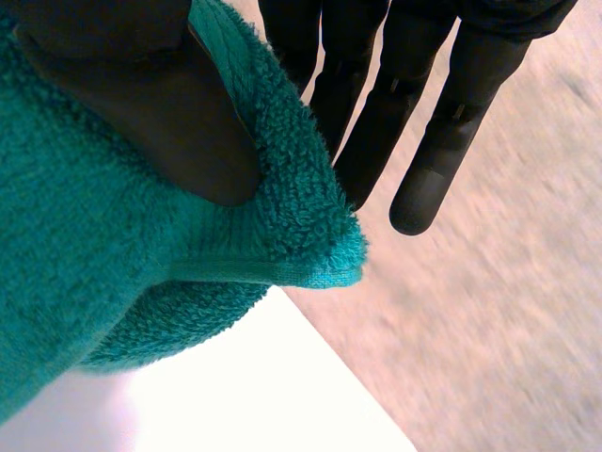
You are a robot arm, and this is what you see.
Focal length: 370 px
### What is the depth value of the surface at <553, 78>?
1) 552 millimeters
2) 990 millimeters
1

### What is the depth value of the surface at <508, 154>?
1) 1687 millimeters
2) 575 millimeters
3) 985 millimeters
2

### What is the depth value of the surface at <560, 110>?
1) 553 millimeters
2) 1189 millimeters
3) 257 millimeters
1

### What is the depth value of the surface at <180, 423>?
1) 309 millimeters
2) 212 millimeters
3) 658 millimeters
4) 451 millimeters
1

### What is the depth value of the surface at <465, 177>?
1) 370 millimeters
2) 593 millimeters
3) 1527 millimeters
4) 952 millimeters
2

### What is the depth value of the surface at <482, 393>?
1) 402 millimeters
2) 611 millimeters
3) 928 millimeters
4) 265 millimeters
2

